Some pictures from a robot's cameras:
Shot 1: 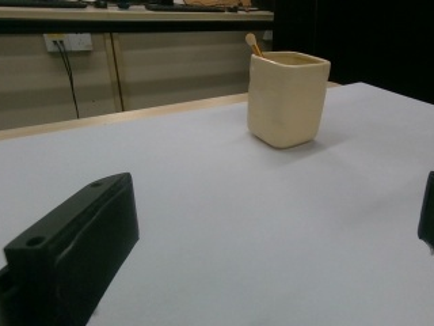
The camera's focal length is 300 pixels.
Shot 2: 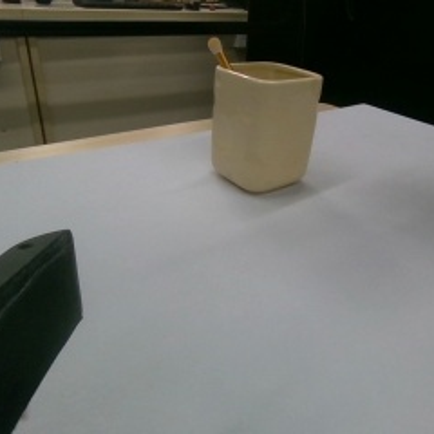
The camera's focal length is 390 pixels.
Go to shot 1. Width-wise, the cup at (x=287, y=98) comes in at 4 inches.
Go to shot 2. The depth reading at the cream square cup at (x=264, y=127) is 14 inches.
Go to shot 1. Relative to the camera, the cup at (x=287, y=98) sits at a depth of 14 inches.
